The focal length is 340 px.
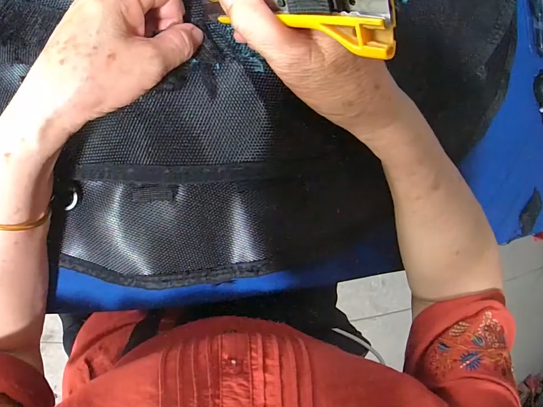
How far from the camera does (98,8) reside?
14.4cm

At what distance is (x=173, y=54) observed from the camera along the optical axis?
0.184 m

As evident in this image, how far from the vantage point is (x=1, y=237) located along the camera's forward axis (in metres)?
0.164

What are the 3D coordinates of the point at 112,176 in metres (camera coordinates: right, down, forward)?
(-0.118, -0.021, 0.235)

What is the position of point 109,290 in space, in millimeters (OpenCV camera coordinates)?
(-134, 74, 258)

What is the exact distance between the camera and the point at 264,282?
0.946 ft

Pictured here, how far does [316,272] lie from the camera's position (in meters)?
0.300

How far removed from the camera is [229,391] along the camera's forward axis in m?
0.202

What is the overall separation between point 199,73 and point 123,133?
2.81 inches

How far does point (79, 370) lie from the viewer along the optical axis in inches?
11.95

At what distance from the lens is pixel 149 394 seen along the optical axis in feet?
0.589

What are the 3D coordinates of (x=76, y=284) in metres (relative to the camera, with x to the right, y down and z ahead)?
(-0.162, 0.070, 0.251)

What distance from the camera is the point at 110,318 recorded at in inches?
13.66
